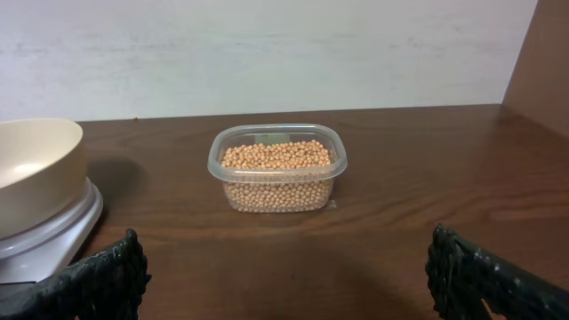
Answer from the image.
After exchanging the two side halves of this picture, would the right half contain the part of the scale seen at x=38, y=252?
Yes.
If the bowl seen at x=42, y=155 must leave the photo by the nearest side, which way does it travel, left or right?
Left.
